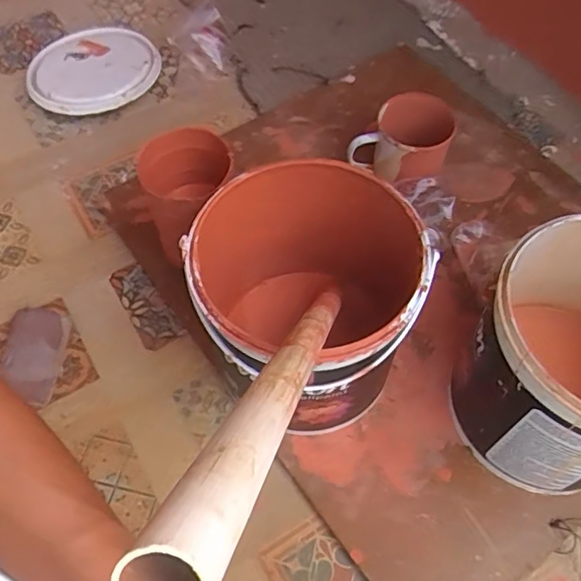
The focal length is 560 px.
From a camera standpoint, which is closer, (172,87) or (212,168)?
(212,168)

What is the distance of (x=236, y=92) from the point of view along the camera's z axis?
0.78 m

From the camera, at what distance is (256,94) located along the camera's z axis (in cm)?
76.8

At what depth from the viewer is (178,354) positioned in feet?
1.91

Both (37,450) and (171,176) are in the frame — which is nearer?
(37,450)

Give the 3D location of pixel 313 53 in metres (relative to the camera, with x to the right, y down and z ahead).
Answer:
(0.034, -0.344, 0.824)

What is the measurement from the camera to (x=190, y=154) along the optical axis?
0.54 metres

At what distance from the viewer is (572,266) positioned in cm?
49.1

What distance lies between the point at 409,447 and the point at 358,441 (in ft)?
0.16

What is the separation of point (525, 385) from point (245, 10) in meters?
0.74

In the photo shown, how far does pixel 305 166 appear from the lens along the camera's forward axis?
1.512 ft

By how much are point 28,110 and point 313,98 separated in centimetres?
37.6

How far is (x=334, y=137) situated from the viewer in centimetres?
71.5

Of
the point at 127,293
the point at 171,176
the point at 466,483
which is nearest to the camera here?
the point at 466,483

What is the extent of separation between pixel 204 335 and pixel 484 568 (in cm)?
33.8

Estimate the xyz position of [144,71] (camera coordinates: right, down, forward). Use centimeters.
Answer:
(-18.7, -28.1, 73.5)

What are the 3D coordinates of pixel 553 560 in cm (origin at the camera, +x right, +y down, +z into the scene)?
(22.6, 23.2, 47.4)

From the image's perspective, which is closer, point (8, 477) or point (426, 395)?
point (8, 477)

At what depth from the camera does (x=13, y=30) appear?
834 millimetres

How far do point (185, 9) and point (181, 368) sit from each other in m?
0.56

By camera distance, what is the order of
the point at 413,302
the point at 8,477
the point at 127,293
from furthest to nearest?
the point at 127,293
the point at 413,302
the point at 8,477

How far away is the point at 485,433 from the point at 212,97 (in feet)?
1.81

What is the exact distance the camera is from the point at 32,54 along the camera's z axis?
0.81 metres
